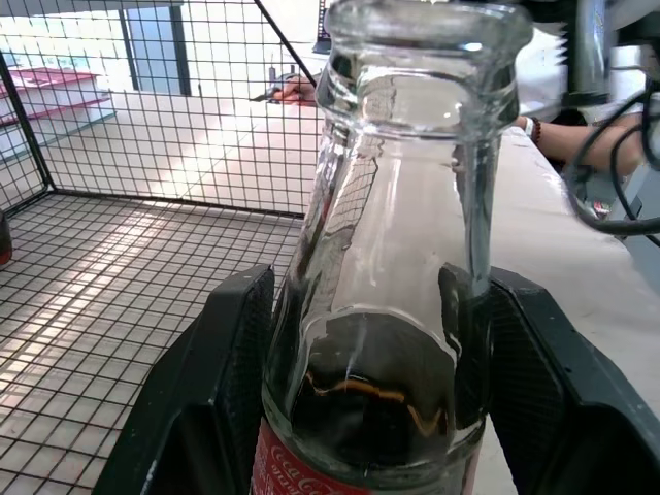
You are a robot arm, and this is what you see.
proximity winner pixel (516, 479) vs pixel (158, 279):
Pixel (516, 479).
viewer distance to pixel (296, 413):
0.073 meters.
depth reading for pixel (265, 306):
0.085 meters.
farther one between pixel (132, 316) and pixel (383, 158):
Pixel (132, 316).
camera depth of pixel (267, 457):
0.079 meters.
